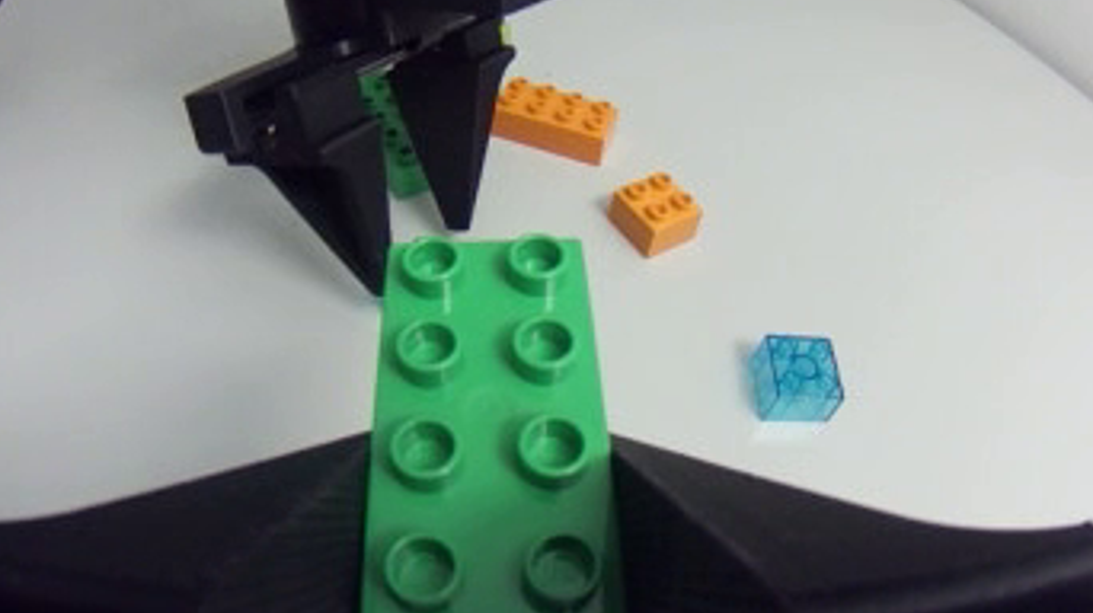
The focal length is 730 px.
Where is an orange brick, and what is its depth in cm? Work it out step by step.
Pixel: (653, 212)
Edge pixels: (627, 185), (683, 242)
Apparent size = √((683 - 627)² + (242 - 185)²) = 80 px
Physical size ≈ 3.8 cm
Depth = focal length × physical size / apparent size = 730 × 3.8 / 80 = 34.7 cm
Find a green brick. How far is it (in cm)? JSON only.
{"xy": [490, 585], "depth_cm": 8.7}
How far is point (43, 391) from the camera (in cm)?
26.4
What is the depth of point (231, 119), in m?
0.200
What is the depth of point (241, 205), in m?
0.347
